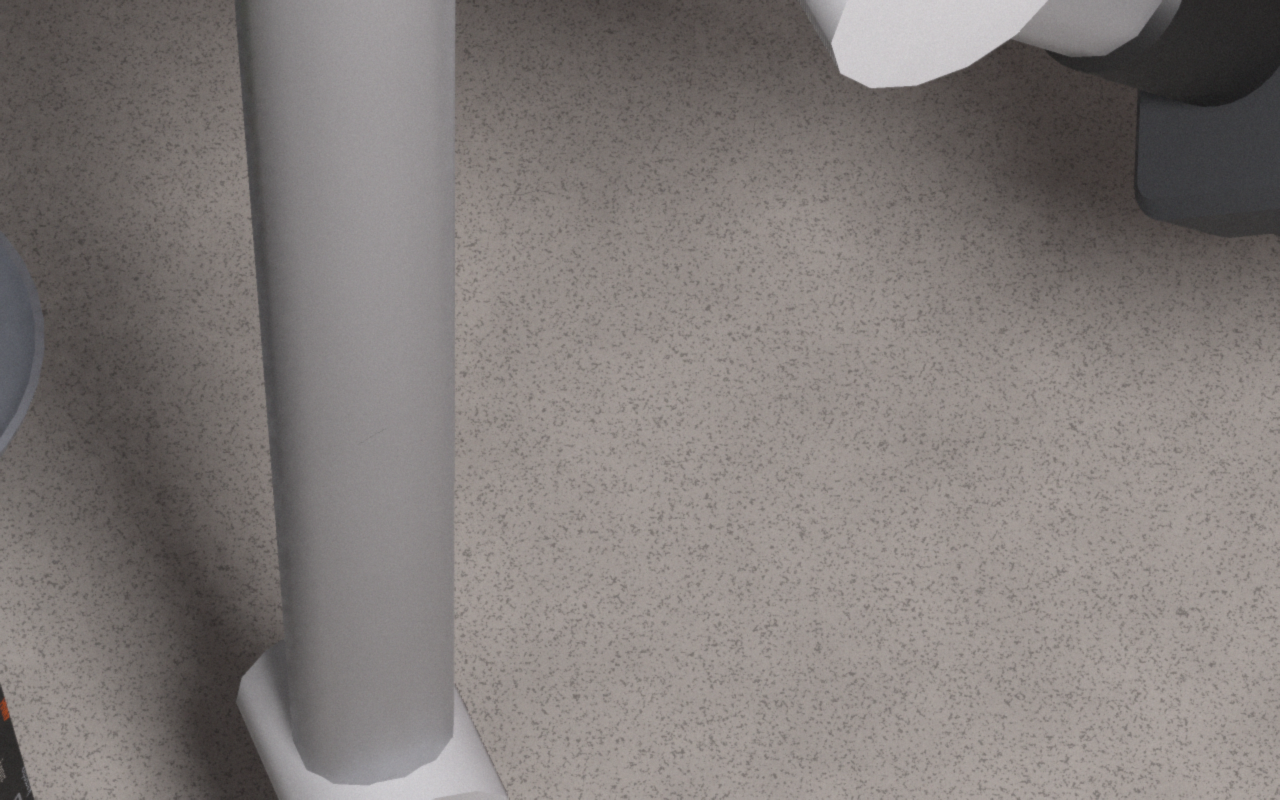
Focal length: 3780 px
Seen from the camera, of the surface at (35, 329) and the surface at (393, 701) the further one is the surface at (35, 329).
From the lens, the surface at (1002, 33) is about 0.79 m away.
Relative to the camera, the surface at (1192, 34) sits at a depth of 0.83 m.
The camera sees the surface at (709, 501) at a depth of 1.22 m.
The surface at (709, 501) lies at a distance from the surface at (35, 329) of about 0.22 m.
As far as I can tell, the surface at (16, 317) is 1.22 m from the camera.
The camera's distance to the surface at (543, 306) comes out to 1.26 m.
